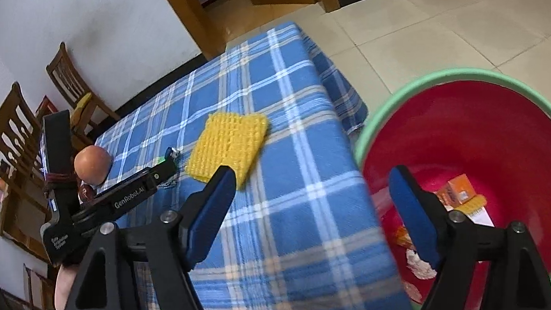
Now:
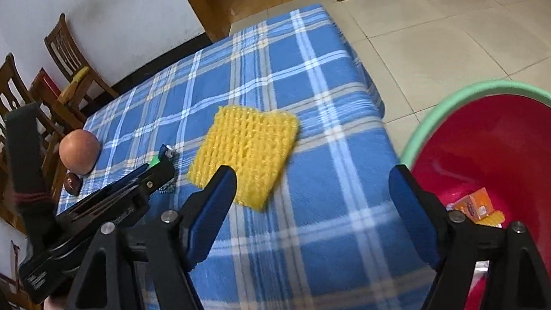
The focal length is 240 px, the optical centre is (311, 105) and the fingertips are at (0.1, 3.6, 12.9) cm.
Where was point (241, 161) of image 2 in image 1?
[225, 153]
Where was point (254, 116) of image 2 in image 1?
[235, 119]
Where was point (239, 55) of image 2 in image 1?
[225, 72]
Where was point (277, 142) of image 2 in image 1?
[251, 136]
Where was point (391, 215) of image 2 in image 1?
[339, 186]
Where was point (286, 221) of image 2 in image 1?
[259, 196]
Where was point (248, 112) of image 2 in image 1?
[231, 116]
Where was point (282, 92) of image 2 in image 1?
[258, 99]
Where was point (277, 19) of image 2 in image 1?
[256, 38]
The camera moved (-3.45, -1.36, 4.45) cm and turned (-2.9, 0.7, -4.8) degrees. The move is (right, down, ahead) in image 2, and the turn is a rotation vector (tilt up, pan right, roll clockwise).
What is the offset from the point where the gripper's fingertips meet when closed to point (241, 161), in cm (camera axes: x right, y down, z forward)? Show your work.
Match in image 1: (225, 153)
Lens distortion: small
With the camera's turn undone = (225, 153) rotated by (2.9, -0.7, 4.8) degrees = (219, 133)
Shift in y = 133 - 161 = -28 px
Pixels from centre = 133 - 105 = 28 px
Depth = (focal length * move down - pixels from centre * move ahead) / shift = (240 * (-1.36) - 28 * 4.45) / (-28) = (-326.4 - 124.6) / (-28) = -451 / (-28) = 16.1 cm
Right of the camera: about -4.9 cm
Down from the camera: about 3.9 cm
From the fingertips = (right, down, depth) - fingertips = (-4.9, 3.9, 16.1) - (0.1, 3.6, 12.9) = (-5.0, 0.3, 3.2) cm
If I closed now, would that point be between the fingertips? no
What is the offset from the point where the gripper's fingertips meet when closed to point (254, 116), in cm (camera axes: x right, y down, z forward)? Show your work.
Match in image 1: (235, 119)
Lens distortion: too large to triangulate
Depth: about 18.9 cm
Right of the camera = (x - centre x) * depth / focal length = (254 - 311) * 18.9 / 240 = -4.5 cm
Down from the camera = (y - centre y) * depth / focal length = (116 - 105) * 18.9 / 240 = 0.9 cm
From the fingertips = (right, down, depth) - fingertips = (-4.5, 0.9, 18.9) - (0.1, 3.6, 12.9) = (-4.6, -2.7, 6.0) cm
If I closed now, would that point be between the fingertips? no
